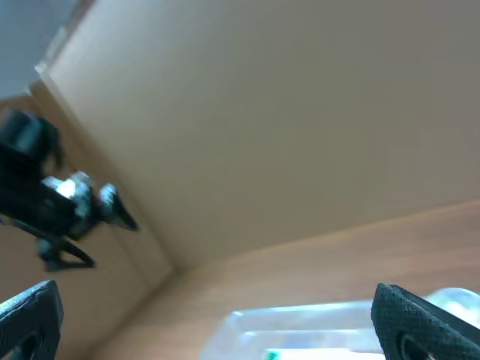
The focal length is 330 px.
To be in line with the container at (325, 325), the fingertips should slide 11.4 centimeters right.
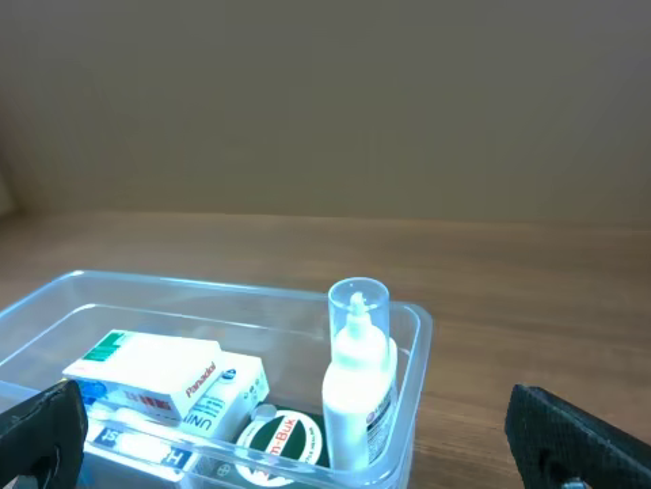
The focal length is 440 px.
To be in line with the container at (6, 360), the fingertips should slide 23.3 centimeters left.
